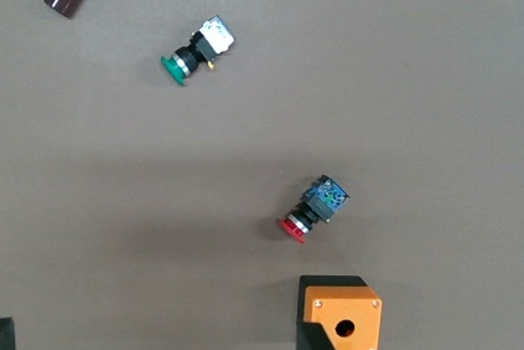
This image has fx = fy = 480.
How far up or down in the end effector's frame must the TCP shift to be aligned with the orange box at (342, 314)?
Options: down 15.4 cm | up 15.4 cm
down 15.4 cm
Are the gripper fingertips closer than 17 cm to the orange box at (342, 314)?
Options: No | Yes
No
